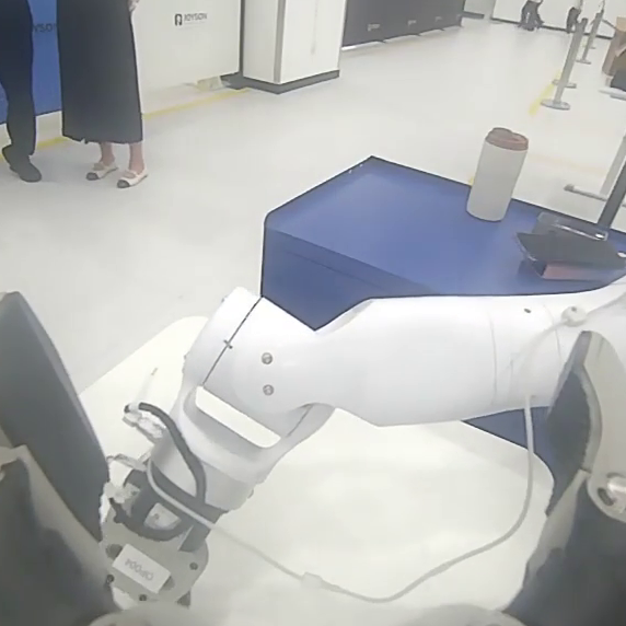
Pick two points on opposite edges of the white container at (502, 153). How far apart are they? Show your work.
Real span ≈ 15.6 cm
Edge pixels: (481, 218), (510, 132)
Span in the image = √((510 - 481)² + (218 - 132)²) = 91 px
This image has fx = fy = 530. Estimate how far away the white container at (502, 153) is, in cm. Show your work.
Distance = focal length × real span / span in the image = 530 × 15.6 / 91 = 90.9 cm
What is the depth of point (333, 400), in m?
0.33
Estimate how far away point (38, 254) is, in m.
2.24
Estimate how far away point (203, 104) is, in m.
4.33
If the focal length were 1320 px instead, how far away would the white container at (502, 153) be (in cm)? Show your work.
Distance = focal length × real span / span in the image = 1320 × 15.6 / 91 = 226.3 cm
